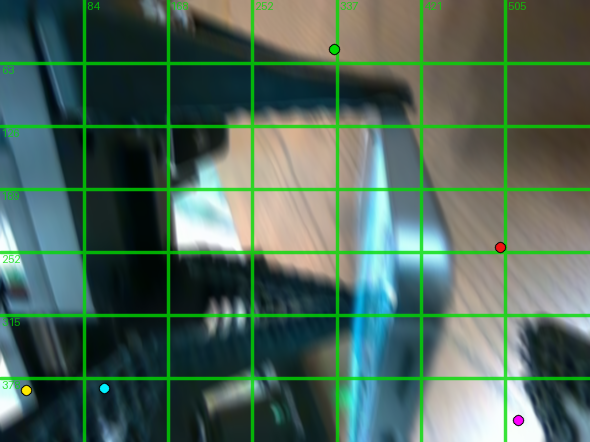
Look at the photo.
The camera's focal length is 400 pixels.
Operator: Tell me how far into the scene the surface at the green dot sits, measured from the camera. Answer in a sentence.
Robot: The camera sees the surface at the green dot at a depth of 30.8 cm.
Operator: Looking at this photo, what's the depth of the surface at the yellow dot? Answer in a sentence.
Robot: From the lens, the surface at the yellow dot is about 10.6 cm away.
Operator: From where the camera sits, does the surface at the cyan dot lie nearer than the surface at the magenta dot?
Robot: Yes.
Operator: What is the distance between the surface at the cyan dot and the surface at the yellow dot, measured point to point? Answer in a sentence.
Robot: The direct distance between the surface at the cyan dot and the surface at the yellow dot works out to 4.7 cm.
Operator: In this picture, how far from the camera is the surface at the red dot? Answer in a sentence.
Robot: The distance from the camera to the surface at the red dot is 17.1 cm.
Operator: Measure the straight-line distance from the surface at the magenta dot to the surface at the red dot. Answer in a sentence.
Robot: The 3D distance between the surface at the magenta dot and the surface at the red dot comes to 7.5 cm.
